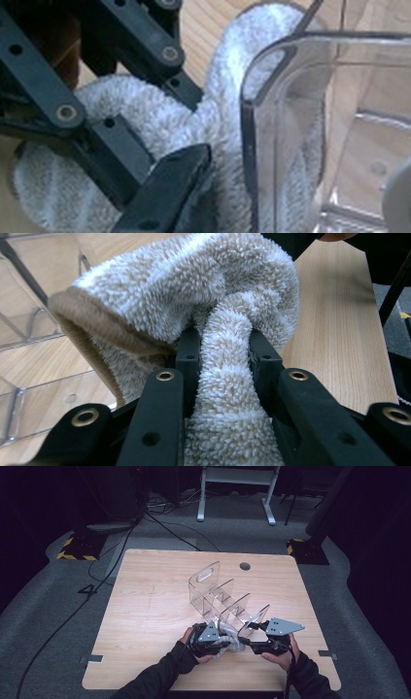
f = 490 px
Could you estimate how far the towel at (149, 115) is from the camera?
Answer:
15.2 cm
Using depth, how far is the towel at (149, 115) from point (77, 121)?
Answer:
2.0 cm
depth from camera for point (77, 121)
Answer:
14.5 cm
